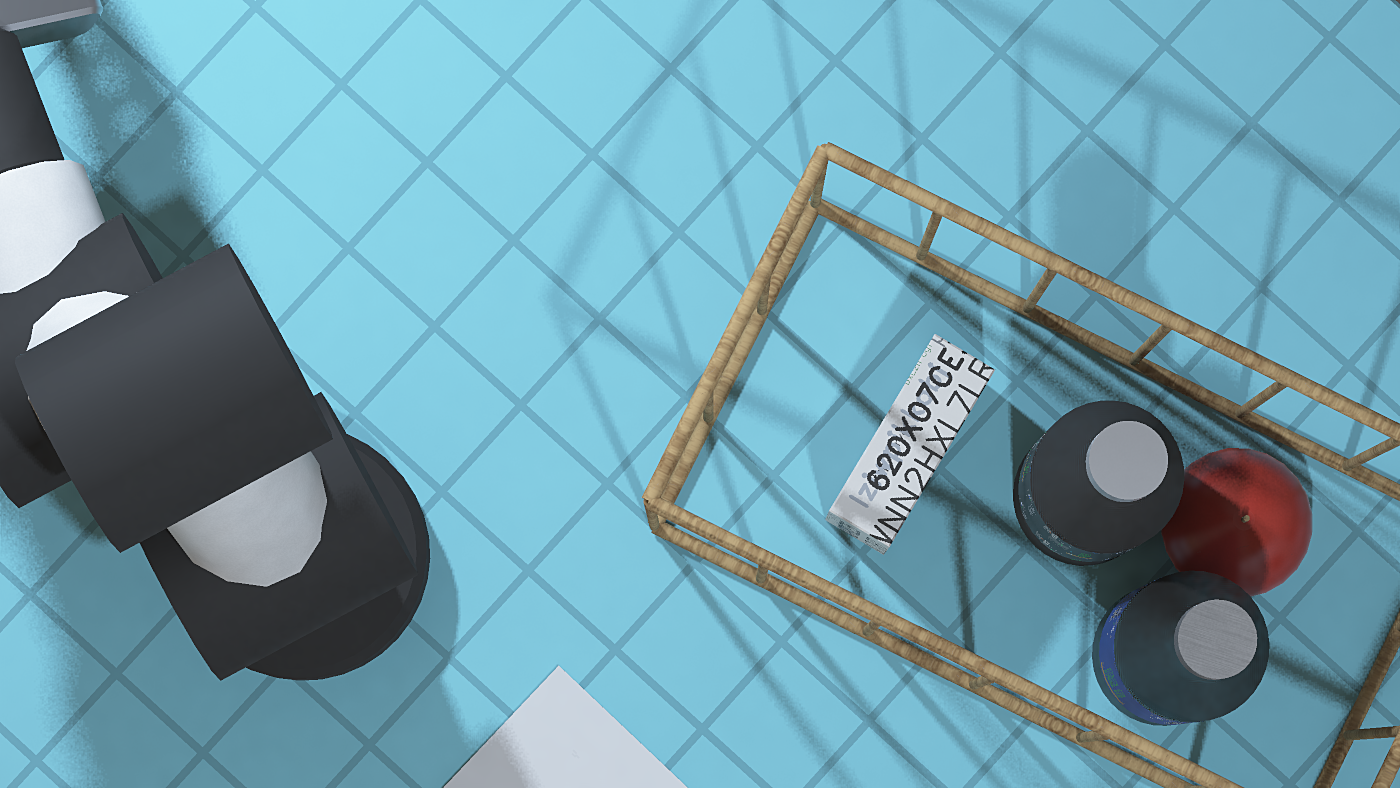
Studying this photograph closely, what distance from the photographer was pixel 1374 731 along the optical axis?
200.4 centimetres

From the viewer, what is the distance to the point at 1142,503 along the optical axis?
194.2 cm

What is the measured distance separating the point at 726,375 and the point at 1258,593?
243 millimetres

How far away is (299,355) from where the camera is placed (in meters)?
2.124

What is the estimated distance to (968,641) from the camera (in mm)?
2113

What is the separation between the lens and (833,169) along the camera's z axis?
83.84 inches

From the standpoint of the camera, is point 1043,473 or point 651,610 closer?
point 1043,473

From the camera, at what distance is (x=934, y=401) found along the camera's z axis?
2.049 m

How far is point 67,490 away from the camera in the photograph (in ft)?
6.954

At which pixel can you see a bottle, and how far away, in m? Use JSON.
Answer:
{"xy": [1098, 483], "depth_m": 1.887}

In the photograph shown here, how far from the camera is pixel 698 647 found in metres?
2.114

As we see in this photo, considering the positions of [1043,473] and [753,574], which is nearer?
[1043,473]

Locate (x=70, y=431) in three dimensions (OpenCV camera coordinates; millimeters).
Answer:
(-225, 13, 1779)

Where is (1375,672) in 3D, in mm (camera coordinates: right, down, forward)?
(286, 118, 2105)

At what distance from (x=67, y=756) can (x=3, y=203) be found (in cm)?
31.9

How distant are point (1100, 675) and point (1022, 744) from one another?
0.050 metres

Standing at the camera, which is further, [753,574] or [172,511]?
[753,574]

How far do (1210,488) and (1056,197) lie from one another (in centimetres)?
15.1
